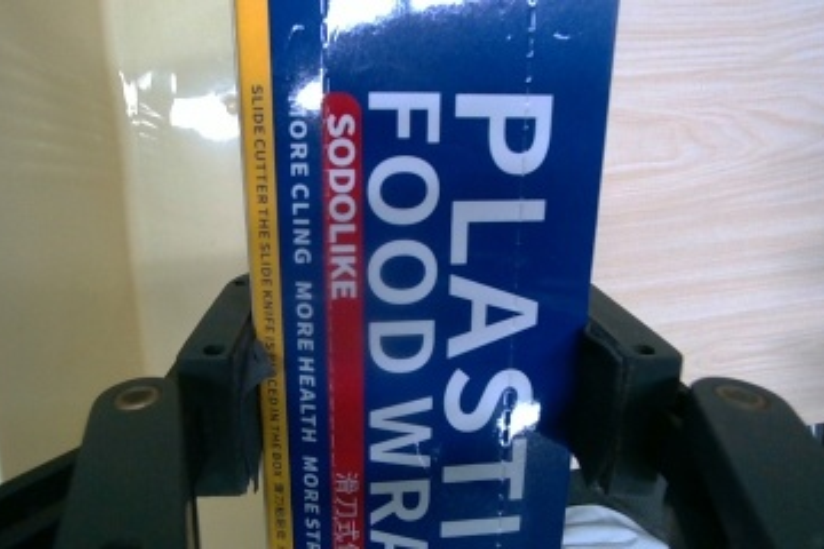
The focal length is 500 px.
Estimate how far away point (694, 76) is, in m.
0.346
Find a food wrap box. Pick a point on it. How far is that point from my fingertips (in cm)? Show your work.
Where the fingertips would meet: at (397, 307), depth ≈ 11.4 cm
Food wrap box: at (424, 106), depth ≈ 7.3 cm
Ahead = object depth − fingertip depth = 7.3 − 11.4 = -4.1 cm
Right of the fingertips ≈ 0.1 cm
Down from the fingertips ≈ -3.2 cm
Total distance = √(ahead² + right² + down²) = √((-4.1)² + 0.1² + (-3.2)²) = 5.2 cm
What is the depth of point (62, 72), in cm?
23.9
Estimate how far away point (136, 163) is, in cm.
29.9
